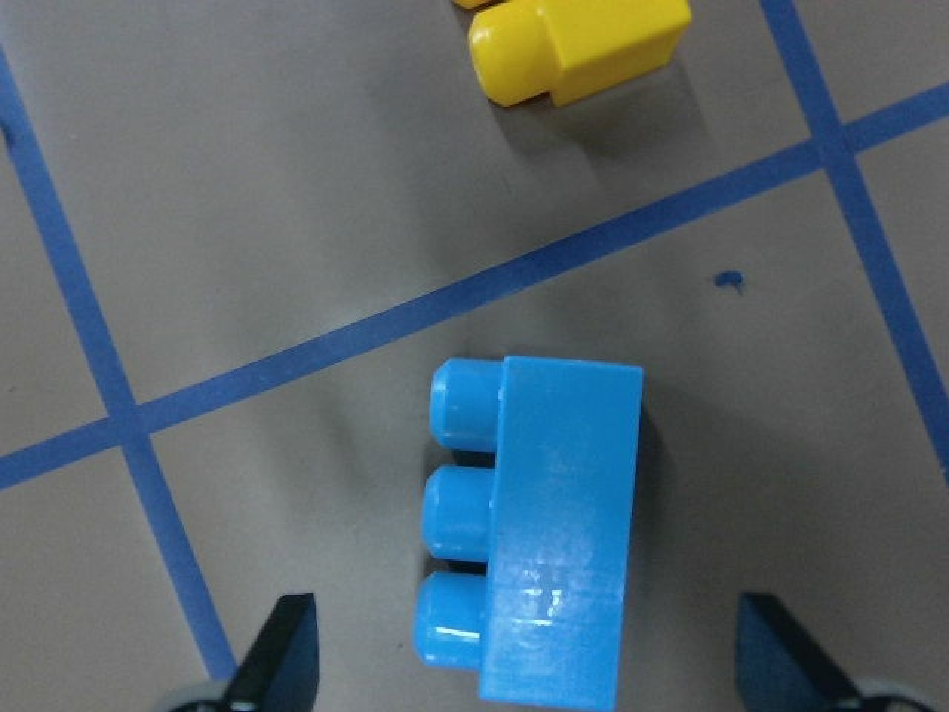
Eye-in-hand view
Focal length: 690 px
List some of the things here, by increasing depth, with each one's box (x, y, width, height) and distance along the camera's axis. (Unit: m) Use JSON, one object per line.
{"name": "blue toy block", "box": [415, 356, 229, 355], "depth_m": 0.184}
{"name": "yellow toy block", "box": [469, 0, 222, 107], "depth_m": 0.190}

